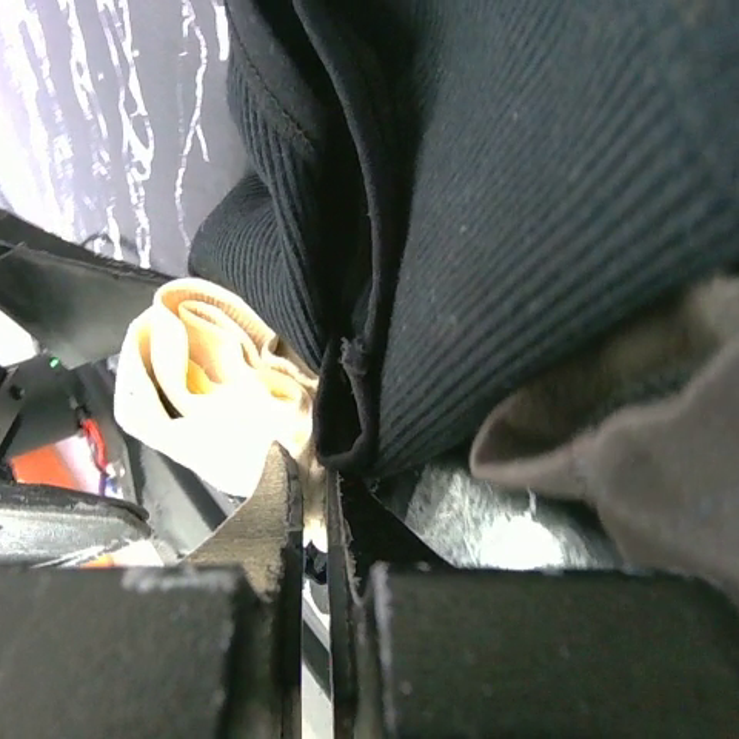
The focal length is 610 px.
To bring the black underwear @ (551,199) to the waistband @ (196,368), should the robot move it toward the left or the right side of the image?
left

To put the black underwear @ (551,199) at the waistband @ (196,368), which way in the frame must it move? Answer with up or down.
down

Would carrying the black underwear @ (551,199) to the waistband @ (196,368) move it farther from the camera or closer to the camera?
farther

